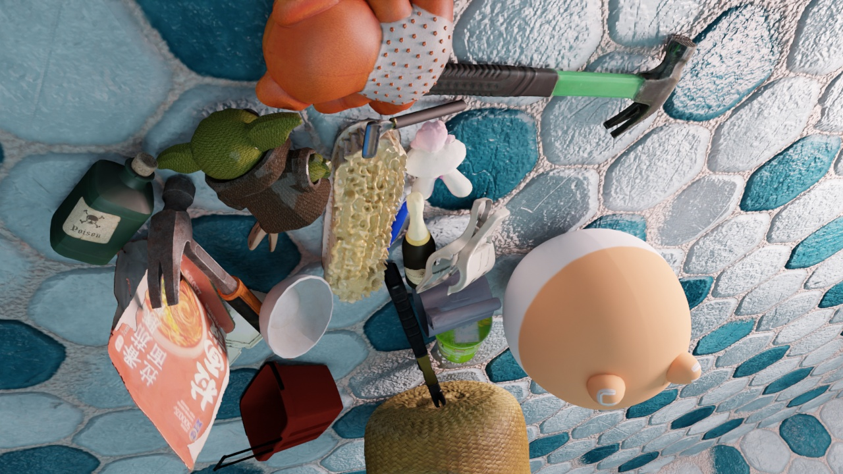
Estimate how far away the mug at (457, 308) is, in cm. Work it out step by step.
Opposite edges: (417, 315), (490, 289)
Real span ≈ 11.4 cm
Span in pixels = √((490 - 417)² + (315 - 289)²) = 77 px
Focal length ≈ 600 px
Depth = focal length × real span / span in pixels = 600 × 11.4 / 77 = 88.8 cm
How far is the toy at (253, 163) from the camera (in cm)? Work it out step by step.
Opposite edges: (157, 167), (328, 167)
Real span ≈ 17.3 cm
Span in pixels = 328 - 157 = 171 px
Depth = focal length × real span / span in pixels = 600 × 17.3 / 171 = 60.7 cm
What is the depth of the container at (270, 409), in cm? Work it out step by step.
Opposite edges: (215, 466), (341, 411)
Real span ≈ 21.7 cm
Span in pixels = √((341 - 215)² + (466 - 411)²) = 137 px
Depth = focal length × real span / span in pixels = 600 × 21.7 / 137 = 95.0 cm
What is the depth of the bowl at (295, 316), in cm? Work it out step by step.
Opposite edges: (295, 275), (295, 358)
Real span ≈ 10.2 cm
Span in pixels = 358 - 275 = 83 px
Depth = focal length × real span / span in pixels = 600 × 10.2 / 83 = 73.7 cm
